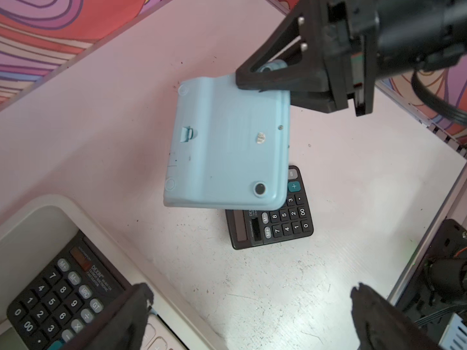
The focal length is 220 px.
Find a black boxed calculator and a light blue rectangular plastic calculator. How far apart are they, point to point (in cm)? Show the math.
Black boxed calculator: pixel (60, 293), depth ≈ 26.2 cm
Light blue rectangular plastic calculator: pixel (225, 145), depth ≈ 17.9 cm
Gap across the image ≈ 26.1 cm
Depth gap = 26.2 − 17.9 = 8.3 cm
Distance = √(gap across the image² + depth gap²) = √(26.1² + 8.3²) = 27.4 cm
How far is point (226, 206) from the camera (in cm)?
17.1
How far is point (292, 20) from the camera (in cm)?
16.0
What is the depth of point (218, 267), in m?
0.346
